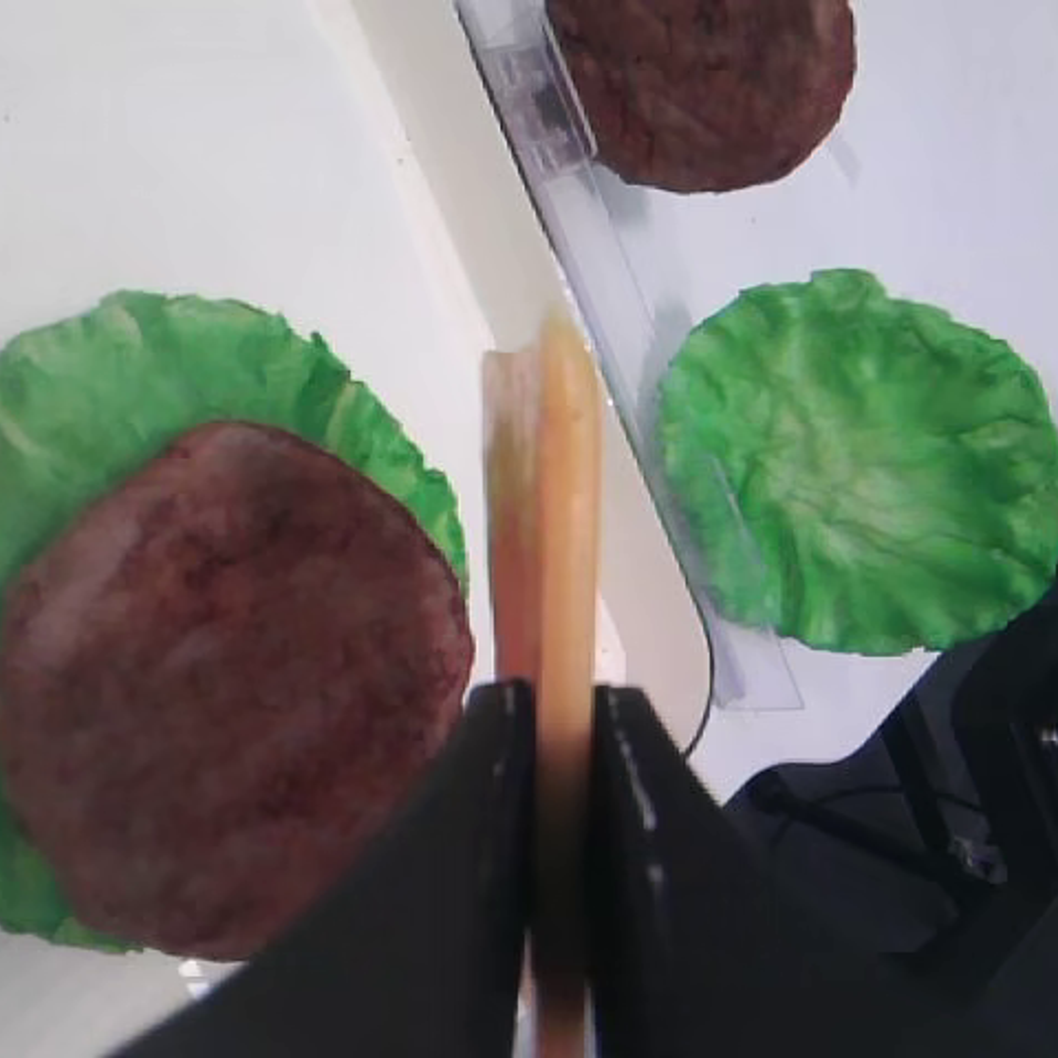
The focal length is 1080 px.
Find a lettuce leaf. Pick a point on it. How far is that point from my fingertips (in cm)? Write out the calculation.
Where the fingertips would meet: pixel (560, 731), depth ≈ 12.1 cm
Lettuce leaf: pixel (865, 450), depth ≈ 30.4 cm
Ahead = object depth - fingertip depth = 30.4 - 12.1 = 18.3 cm
Right of the fingertips ≈ 8.7 cm
Down from the fingertips ≈ -3.7 cm
Distance = √(ahead² + right² + down²) = √(18.3² + 8.7² + (-3.7)²) = 20.6 cm
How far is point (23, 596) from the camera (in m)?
0.169
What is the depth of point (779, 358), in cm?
30.7
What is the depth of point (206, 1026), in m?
0.060
